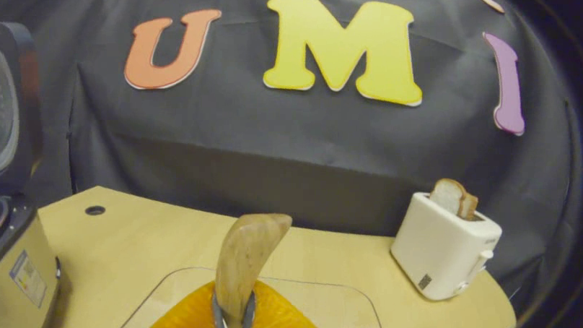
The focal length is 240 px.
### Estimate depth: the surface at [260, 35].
About 51 cm

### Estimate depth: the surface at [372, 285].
About 35 cm

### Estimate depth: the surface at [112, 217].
About 37 cm

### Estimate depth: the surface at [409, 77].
About 47 cm

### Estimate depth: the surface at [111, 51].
About 51 cm

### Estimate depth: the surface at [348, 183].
About 53 cm

